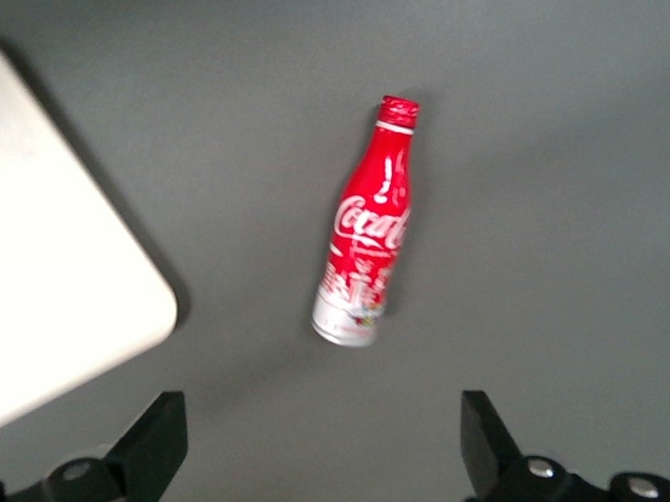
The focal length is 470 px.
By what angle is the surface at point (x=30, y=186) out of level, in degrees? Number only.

1

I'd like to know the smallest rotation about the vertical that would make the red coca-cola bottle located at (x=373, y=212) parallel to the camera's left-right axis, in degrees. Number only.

78

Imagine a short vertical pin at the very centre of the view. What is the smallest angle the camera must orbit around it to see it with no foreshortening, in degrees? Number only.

71

